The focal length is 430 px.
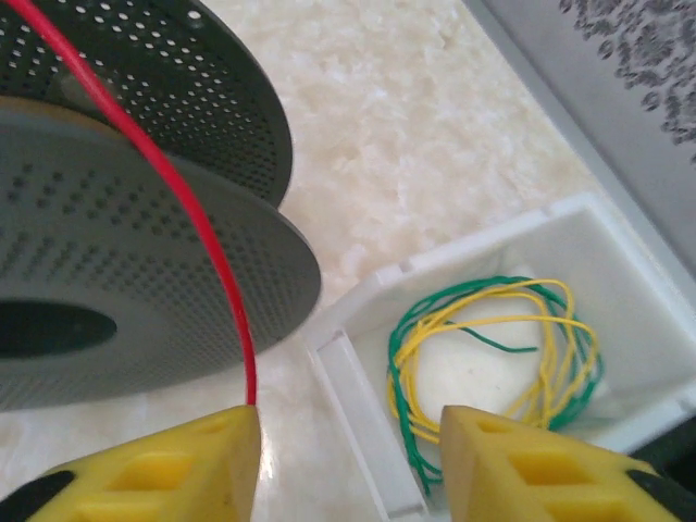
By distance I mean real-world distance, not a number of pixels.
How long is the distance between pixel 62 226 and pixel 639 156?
1.346 ft

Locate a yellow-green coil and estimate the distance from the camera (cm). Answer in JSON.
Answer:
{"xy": [398, 371], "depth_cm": 24.8}

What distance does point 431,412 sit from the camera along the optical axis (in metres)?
0.258

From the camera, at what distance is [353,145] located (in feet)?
1.125

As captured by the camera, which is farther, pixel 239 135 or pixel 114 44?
pixel 239 135

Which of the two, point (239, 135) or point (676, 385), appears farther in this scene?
point (676, 385)

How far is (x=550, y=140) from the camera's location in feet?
1.188

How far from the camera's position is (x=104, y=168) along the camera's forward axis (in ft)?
0.266

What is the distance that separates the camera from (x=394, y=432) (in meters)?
0.232

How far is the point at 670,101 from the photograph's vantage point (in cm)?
31.8

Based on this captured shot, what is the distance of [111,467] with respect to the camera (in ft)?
0.215

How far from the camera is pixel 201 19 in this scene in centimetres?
12.2

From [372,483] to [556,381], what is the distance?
0.134 metres

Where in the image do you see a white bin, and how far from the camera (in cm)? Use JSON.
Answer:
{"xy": [610, 250], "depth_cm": 23.6}

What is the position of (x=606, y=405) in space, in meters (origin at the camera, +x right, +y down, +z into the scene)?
(0.147, 0.080, 0.242)

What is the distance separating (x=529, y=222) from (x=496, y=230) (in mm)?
20

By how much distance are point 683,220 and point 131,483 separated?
1.339ft

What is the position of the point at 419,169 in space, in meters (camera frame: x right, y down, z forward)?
(0.056, -0.076, 0.338)

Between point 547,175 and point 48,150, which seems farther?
point 547,175
